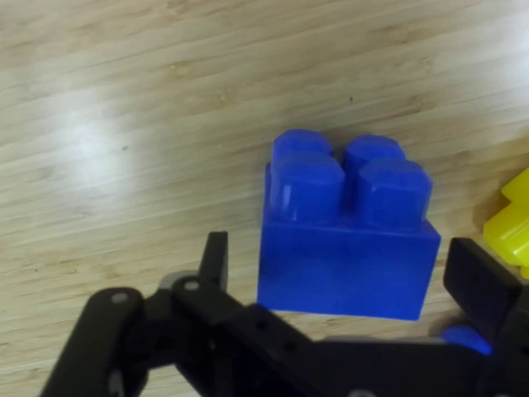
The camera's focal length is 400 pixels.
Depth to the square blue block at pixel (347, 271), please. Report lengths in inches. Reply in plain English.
Looking through the camera, the square blue block at pixel (347, 271) is about 5.8 in away.
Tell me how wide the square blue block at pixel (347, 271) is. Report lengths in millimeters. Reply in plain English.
To fit around the square blue block at pixel (347, 271), the fingers should spread 61 mm.
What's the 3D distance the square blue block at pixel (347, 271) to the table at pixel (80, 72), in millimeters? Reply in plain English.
The distance of the square blue block at pixel (347, 271) from the table at pixel (80, 72) is about 144 mm.
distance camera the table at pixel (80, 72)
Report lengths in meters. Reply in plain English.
From the viewpoint of this photo, the table at pixel (80, 72) is 0.180 m away.
